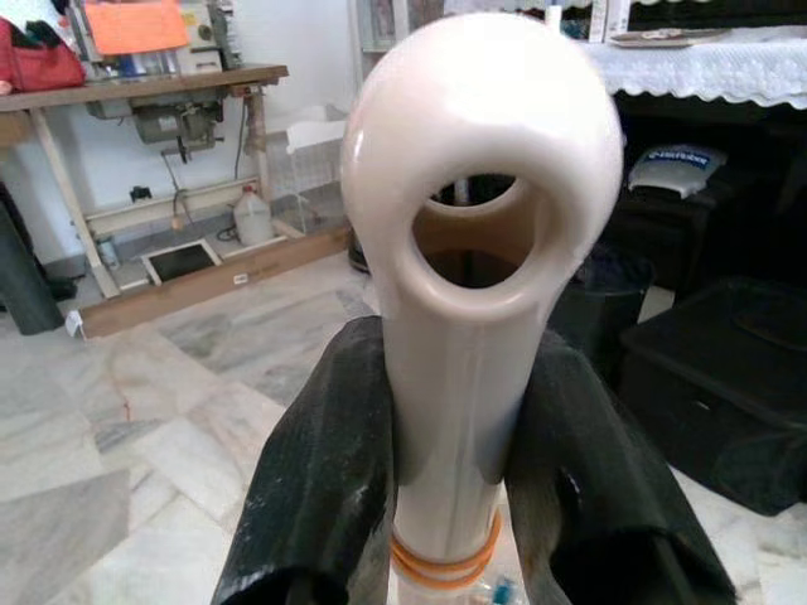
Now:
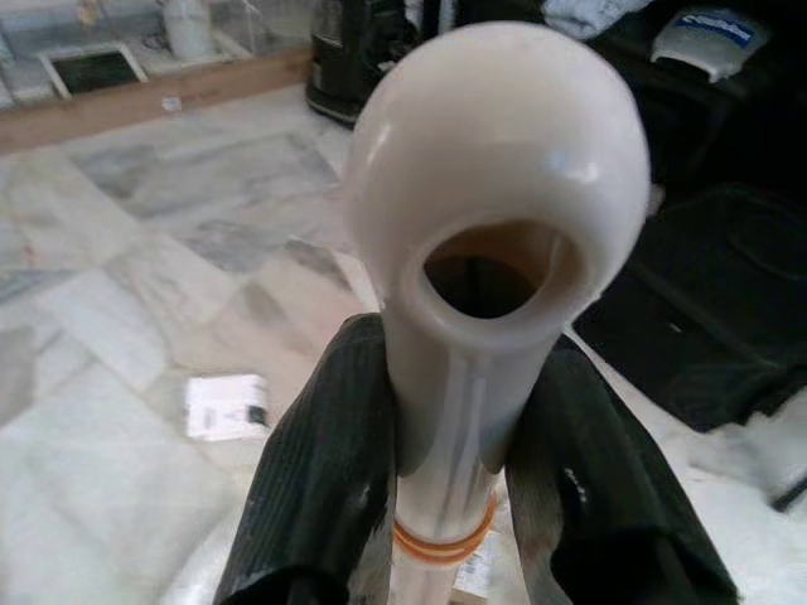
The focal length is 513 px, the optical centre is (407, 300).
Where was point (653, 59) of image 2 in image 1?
[631, 188]
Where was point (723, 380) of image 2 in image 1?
[764, 452]
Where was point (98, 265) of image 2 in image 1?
[183, 413]
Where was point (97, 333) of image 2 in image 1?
[182, 470]
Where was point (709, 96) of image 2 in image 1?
[686, 209]
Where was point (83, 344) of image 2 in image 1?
[170, 481]
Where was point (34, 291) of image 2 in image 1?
[130, 440]
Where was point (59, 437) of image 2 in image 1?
[149, 565]
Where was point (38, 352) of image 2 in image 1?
[132, 490]
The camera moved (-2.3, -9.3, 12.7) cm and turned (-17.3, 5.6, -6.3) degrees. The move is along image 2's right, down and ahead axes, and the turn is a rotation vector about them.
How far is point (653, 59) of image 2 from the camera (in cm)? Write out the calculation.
Same point in image 1: (631, 188)
Lens distortion: small
Without the rotation = (631, 188) rotated by (17.3, -5.6, 6.3) degrees = (615, 43)
Disparity in x = 615 - 653 = -38 px
Pixels from centre = 615 - 407 = 208 px
Depth = (focal length * move right - pixels from centre * move ahead) / disparity = (513 * (-2.3) - 208 * 12.7) / (-38) = (-1179.9 - 2641.6) / (-38) = -3821.5 / (-38) = 100.6 cm
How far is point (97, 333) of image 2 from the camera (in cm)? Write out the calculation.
Same point in image 1: (182, 470)
Lens distortion: small
Without the rotation = (182, 470) rotated by (17.3, -5.6, 6.3) degrees = (122, 286)
Disparity in y = 286 - 333 = -47 px
Pixels from centre = 286 - 300 = -14 px
Depth = (focal length * move down - pixels from centre * move ahead) / disparity = (513 * (-9.3) - (-14) * 12.7) / (-47) = (-4770.9 - (-177.8)) / (-47) = -4593.1 / (-47) = 97.7 cm
